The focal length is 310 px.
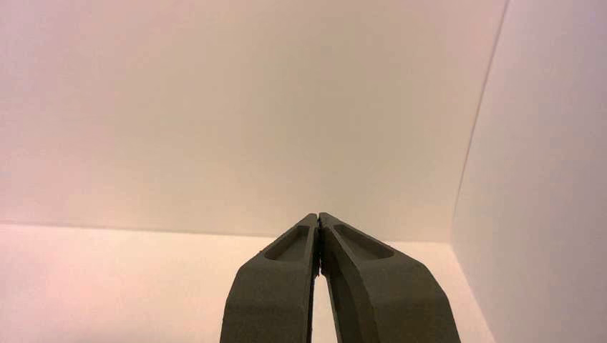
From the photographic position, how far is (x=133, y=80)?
547mm

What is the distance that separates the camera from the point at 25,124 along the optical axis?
602 mm

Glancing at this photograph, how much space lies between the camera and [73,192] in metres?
0.661

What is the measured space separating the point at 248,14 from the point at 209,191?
1.145 feet

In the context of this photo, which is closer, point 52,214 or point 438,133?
point 438,133

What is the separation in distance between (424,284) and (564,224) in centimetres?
42.5

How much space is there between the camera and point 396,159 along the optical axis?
0.583 metres

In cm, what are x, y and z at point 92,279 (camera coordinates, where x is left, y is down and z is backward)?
(42.2, 22.3, -60.8)

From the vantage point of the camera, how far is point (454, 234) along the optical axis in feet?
2.062

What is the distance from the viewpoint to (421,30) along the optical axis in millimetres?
487

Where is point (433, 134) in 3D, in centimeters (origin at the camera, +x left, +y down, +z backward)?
(-24.1, -6.4, -55.8)

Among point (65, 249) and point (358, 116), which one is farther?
point (65, 249)

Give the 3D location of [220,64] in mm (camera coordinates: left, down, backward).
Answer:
(140, -182, -524)

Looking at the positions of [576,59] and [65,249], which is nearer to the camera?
[576,59]

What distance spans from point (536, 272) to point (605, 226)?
12.2 cm

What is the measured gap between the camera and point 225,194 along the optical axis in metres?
0.640

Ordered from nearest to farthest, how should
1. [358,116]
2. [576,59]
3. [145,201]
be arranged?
1. [576,59]
2. [358,116]
3. [145,201]

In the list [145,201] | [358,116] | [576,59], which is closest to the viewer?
[576,59]

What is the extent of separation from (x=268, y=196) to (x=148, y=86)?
30.5cm

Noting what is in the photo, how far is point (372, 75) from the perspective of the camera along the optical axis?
1.701ft

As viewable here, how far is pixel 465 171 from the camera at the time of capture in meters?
0.582

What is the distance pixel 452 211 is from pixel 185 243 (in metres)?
0.584

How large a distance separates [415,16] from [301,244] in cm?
49.7
